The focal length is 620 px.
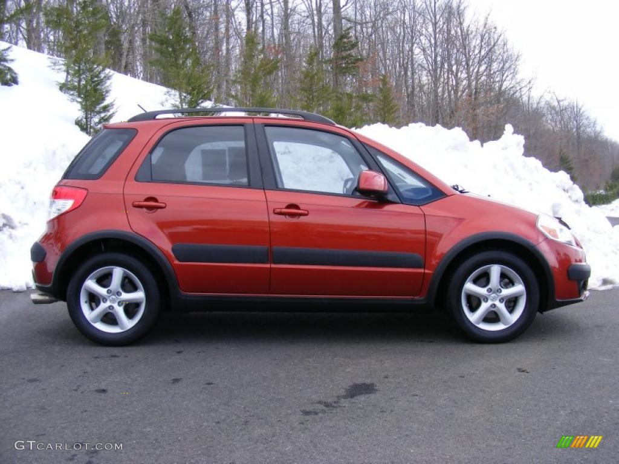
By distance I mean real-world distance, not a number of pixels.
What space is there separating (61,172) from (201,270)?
5895 mm

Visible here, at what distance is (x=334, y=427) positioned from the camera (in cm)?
333

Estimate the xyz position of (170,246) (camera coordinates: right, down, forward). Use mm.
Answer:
(-1047, 107, 4684)

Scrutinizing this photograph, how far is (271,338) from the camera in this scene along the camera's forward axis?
512 cm

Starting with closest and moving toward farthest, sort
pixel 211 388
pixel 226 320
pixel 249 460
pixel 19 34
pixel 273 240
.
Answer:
pixel 249 460, pixel 211 388, pixel 273 240, pixel 226 320, pixel 19 34

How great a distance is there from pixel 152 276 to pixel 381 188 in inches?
73.2

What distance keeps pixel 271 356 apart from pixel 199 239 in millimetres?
1031

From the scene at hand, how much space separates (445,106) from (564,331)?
33.8m

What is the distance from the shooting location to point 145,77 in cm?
3662

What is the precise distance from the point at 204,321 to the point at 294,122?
6.69 ft

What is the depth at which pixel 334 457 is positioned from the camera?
9.80ft

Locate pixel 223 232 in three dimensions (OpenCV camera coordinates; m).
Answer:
(-0.65, 0.00, 4.66)

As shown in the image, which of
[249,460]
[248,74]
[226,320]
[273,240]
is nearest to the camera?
[249,460]

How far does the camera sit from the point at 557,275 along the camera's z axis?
4793 millimetres

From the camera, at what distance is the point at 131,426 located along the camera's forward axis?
333 centimetres

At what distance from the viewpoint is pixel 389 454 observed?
9.93ft

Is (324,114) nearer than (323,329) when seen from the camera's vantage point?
No

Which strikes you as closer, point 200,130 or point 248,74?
point 200,130

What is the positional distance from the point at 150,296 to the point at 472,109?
3349 cm

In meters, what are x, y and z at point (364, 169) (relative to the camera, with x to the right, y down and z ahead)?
(0.43, -0.49, 4.91)

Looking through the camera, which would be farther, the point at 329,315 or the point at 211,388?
the point at 329,315

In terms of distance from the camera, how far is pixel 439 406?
3.63 m

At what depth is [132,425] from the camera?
3350 mm
